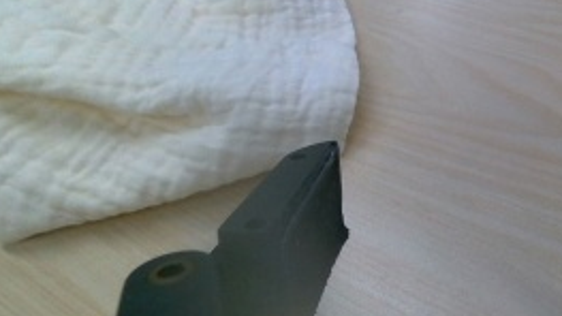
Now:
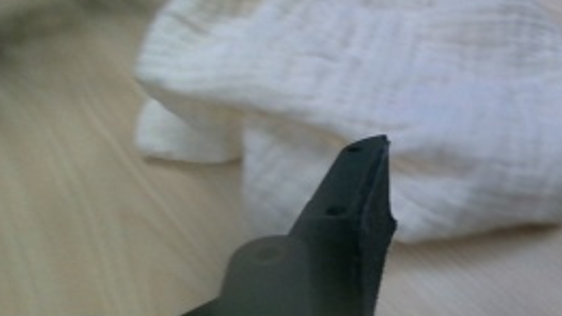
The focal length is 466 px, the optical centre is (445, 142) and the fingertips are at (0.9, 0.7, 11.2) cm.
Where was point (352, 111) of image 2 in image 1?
[99, 75]
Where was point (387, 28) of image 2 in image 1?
[159, 6]
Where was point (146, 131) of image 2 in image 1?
out of view
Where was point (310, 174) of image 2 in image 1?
[62, 148]
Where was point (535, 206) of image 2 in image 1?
[300, 139]
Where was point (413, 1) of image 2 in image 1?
out of view
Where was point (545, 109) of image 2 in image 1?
[314, 56]
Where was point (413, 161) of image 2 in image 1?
[174, 116]
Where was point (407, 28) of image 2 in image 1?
[182, 5]
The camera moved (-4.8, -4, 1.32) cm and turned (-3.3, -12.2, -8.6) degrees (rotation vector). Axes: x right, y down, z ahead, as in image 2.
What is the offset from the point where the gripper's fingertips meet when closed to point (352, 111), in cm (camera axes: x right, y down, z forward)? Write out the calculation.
In image 1: (99, 75)
Lens distortion: small
Corrected for the turn = (99, 75) rotated by (3.3, 12.2, 8.6) degrees = (244, 18)
Shift in x = 244 - 352 = -108 px
Pixels from centre = 244 - 445 = -201 px
Depth = (focal length · move right - pixels from centre · move ahead) / shift = (466 · (-4.8) - (-201) · 1.32) / (-108) = (-2236.8 - (-265.32)) / (-108) = -1971.48 / (-108) = 18.3 cm
Right of the camera = (x - centre x) · depth / focal length = (352 - 445) · 18.3 / 466 = -3.7 cm
Down from the camera = (y - centre y) · depth / focal length = (111 - 142) · 18.3 / 466 = -1.2 cm
Offset = (right, down, depth) - fingertips = (-3.7, -1.2, 18.3) - (0.9, 0.7, 11.2) = (-4.6, -1.9, 7.1) cm
Between the fingers? no
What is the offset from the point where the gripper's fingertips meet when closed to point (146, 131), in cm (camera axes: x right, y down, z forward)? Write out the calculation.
In image 1: out of view, so can't triangulate
Estimated depth ≈ 22.9 cm
Right of the camera ≈ -14.9 cm
Down from the camera ≈ -0.6 cm
Offset = (right, down, depth) - fingertips = (-14.9, -0.6, 22.9) - (0.9, 0.7, 11.2) = (-15.8, -1.3, 11.7) cm
Between the fingers? no
